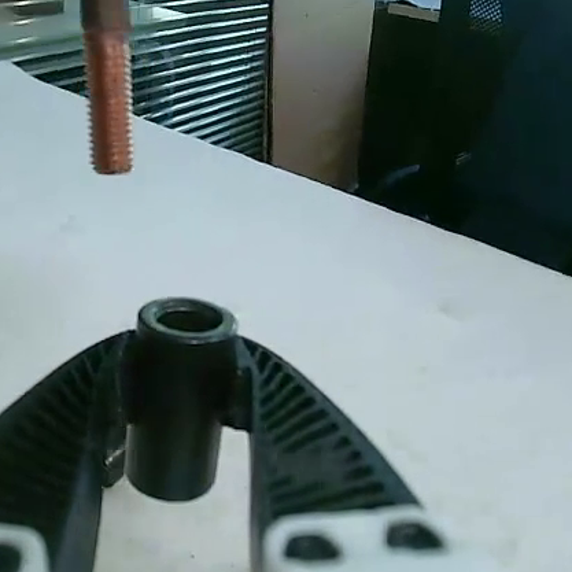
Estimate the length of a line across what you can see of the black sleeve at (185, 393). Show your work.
True span ≈ 4.3 cm
Opposite edges: (185, 298), (185, 499)
Span in pixels = 499 - 298 = 201 px
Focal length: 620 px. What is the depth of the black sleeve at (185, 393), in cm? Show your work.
Depth = focal length · true span / span in pixels = 620 · 4.3 / 201 = 13.3 cm
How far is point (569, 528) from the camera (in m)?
0.265
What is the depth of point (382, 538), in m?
0.075
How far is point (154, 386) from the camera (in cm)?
12.1
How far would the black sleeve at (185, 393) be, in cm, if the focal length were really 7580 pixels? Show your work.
Depth = focal length · true span / span in pixels = 7580 · 4.3 / 201 = 162.2 cm
